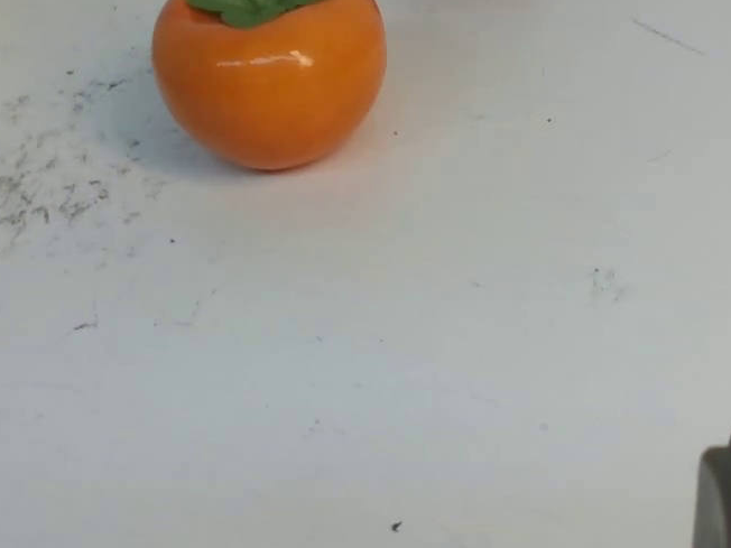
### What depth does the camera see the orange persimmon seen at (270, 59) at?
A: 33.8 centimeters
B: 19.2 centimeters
A

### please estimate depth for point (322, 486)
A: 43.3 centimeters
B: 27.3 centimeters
B

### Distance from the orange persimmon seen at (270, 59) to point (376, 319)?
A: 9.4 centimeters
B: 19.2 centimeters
A

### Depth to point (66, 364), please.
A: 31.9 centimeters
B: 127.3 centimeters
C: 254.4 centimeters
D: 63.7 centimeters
A

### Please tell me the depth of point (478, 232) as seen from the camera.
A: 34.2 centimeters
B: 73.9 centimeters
A

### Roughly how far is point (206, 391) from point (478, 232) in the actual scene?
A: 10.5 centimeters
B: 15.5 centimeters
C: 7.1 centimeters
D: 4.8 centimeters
A

